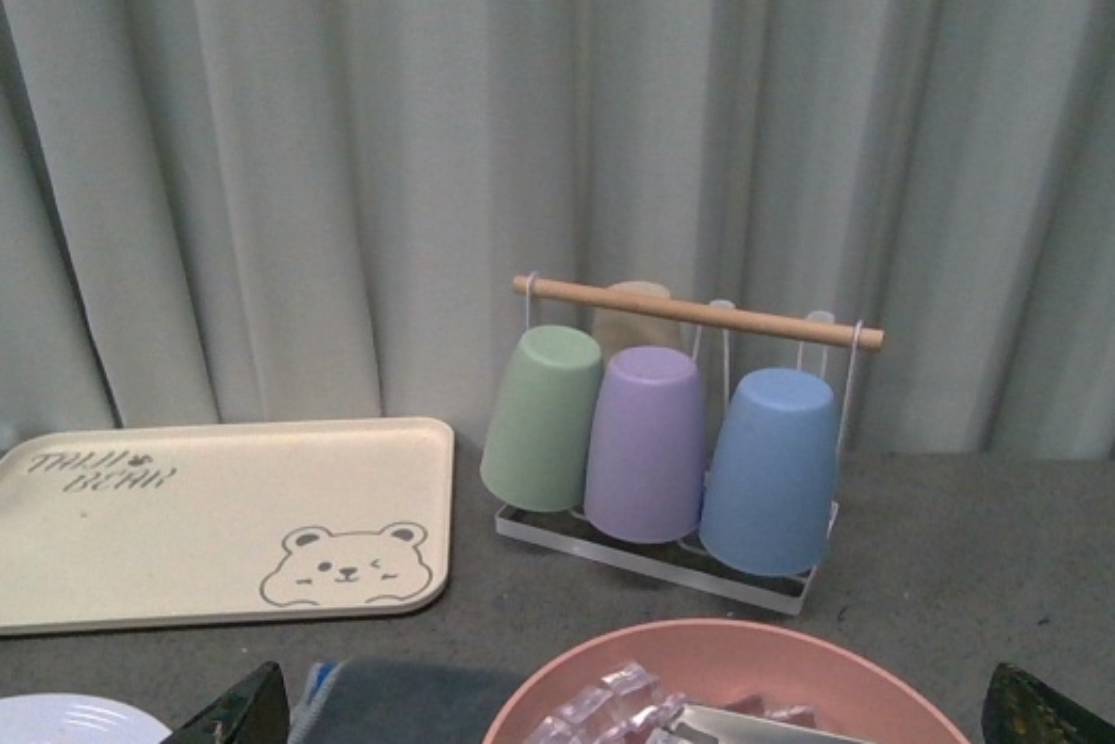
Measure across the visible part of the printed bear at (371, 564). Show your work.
Real span: about 10.4 cm
Edges: (277, 569), (424, 562)
Span in the image = sqrt((424 - 277)^2 + (569 - 562)^2) = 147 px
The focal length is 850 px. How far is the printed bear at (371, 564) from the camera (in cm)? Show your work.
Depth = focal length * real span / span in the image = 850 * 10.4 / 147 = 60.1 cm
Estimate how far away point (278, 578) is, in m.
0.592
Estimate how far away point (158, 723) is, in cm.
43.8
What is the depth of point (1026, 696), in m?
0.093
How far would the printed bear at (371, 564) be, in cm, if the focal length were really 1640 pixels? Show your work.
Depth = focal length * real span / span in the image = 1640 * 10.4 / 147 = 116.0 cm
